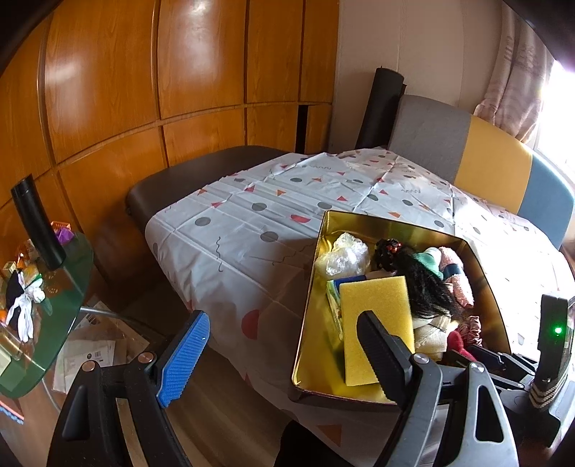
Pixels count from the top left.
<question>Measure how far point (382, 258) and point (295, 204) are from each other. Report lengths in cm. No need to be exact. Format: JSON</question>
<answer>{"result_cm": 23}</answer>
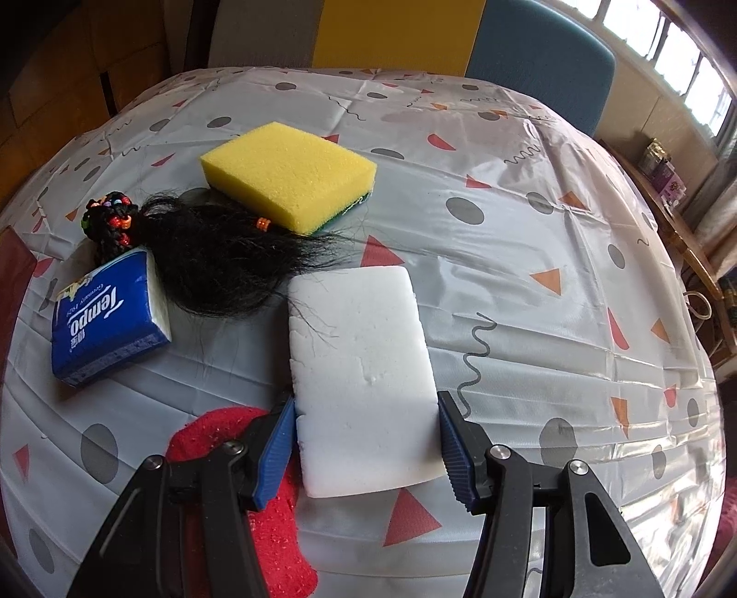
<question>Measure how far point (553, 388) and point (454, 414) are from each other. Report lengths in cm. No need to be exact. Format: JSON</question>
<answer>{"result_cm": 8}</answer>
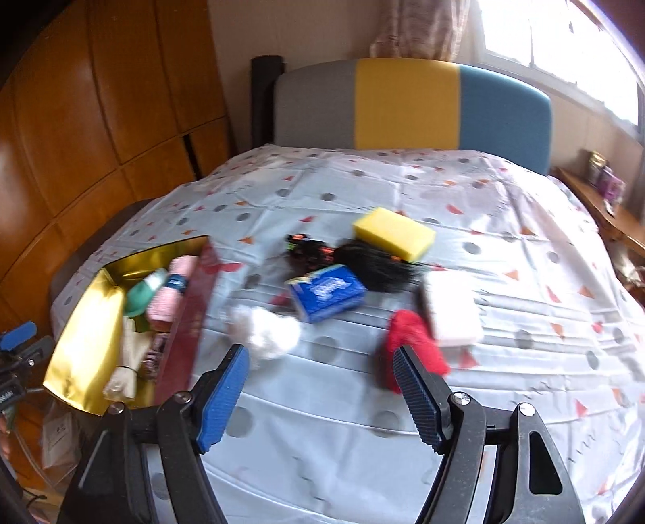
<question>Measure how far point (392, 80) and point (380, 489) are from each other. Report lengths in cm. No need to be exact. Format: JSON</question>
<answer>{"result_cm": 103}</answer>
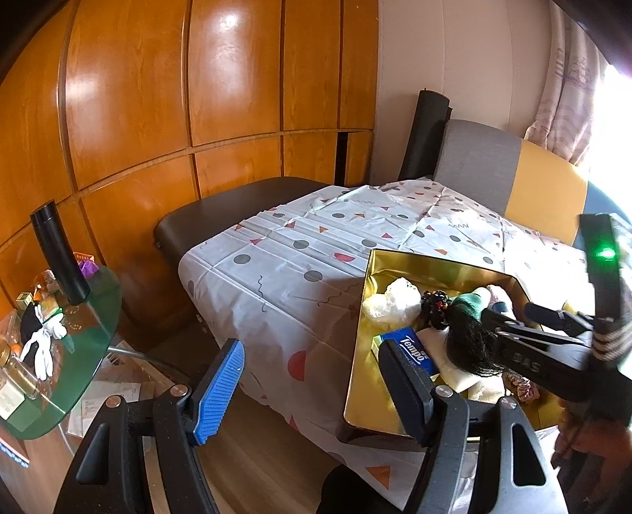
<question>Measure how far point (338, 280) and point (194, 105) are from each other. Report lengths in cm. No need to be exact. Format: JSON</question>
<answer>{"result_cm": 69}</answer>
